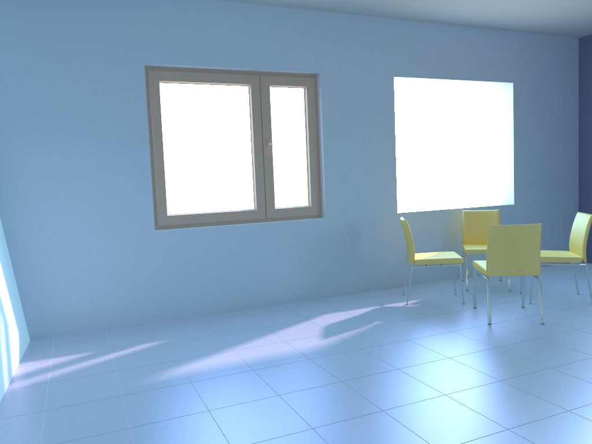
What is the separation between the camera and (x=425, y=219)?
4976mm

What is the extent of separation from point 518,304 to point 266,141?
2435 millimetres

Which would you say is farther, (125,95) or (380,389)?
(125,95)

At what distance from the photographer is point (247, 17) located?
13.6ft

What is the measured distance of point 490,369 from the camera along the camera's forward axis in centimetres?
275

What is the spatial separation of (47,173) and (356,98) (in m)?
2.61

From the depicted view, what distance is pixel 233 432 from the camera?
218 cm

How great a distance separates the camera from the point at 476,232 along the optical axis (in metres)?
4.95

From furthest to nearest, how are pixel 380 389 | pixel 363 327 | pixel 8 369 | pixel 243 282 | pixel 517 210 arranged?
1. pixel 517 210
2. pixel 243 282
3. pixel 363 327
4. pixel 8 369
5. pixel 380 389

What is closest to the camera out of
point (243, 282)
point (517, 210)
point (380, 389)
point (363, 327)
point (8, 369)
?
point (380, 389)

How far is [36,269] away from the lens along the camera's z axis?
364cm

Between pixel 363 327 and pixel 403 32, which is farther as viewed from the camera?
pixel 403 32

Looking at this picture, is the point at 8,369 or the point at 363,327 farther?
the point at 363,327

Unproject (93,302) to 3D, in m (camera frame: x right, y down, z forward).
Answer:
(-1.50, 0.59, 3.81)

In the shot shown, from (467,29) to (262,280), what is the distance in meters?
3.19

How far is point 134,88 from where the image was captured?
3838 mm

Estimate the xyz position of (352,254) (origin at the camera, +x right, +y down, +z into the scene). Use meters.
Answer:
(0.52, 0.29, 4.67)

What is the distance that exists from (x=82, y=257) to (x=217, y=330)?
3.71ft

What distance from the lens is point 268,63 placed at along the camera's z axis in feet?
13.9

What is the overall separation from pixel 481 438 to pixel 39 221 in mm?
3132

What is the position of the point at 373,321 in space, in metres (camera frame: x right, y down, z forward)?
(0.57, 0.73, 3.77)

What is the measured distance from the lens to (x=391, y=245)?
4.83m

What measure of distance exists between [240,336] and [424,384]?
4.61 ft
